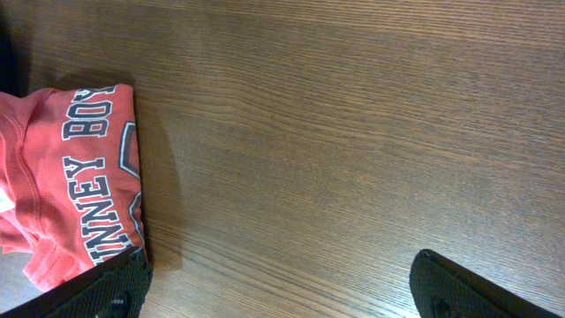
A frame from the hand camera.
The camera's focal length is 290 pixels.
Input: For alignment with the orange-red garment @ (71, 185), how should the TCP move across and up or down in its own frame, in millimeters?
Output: 215 to the left and 75 down
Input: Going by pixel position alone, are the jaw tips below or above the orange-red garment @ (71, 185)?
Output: below
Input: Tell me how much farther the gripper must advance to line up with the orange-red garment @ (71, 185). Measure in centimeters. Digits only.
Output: 18.1
